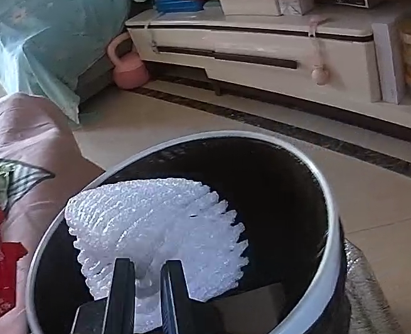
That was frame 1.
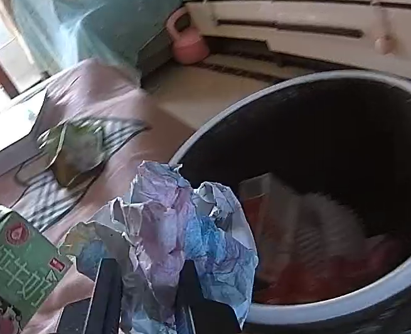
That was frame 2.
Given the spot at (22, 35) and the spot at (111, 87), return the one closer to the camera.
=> the spot at (111, 87)
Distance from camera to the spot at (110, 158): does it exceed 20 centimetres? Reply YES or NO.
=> YES
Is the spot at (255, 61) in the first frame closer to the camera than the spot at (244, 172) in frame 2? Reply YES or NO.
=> NO
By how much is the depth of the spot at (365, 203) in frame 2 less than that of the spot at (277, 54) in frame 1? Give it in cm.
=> 77.9 centimetres
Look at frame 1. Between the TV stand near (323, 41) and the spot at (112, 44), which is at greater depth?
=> the spot at (112, 44)
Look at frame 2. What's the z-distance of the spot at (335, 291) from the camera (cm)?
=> ~27.7 centimetres
